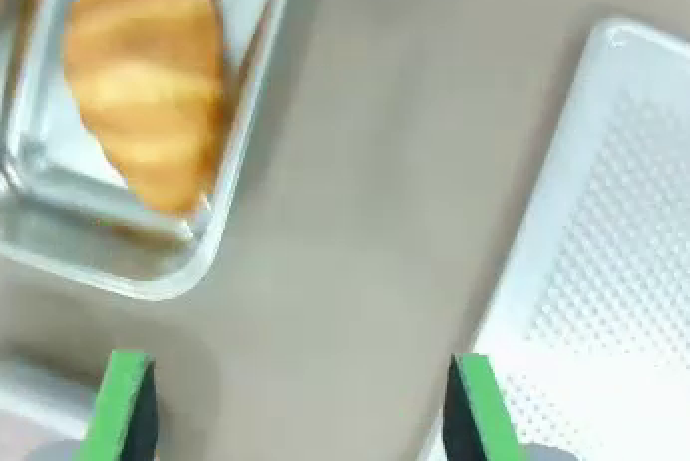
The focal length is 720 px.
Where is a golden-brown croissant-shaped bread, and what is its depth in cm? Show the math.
Pixel: (140, 32)
Endpoints: (65, 55), (222, 44)
Span in the image = √((222 − 65)² + (55 − 44)²) = 157 px
Actual span ≈ 6.6 cm
Depth = focal length × actual span ÷ span in the image = 720 × 6.6 ÷ 157 = 30.3 cm
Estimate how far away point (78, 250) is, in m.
0.303
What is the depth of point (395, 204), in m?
0.336
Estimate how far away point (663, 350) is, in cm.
34.4
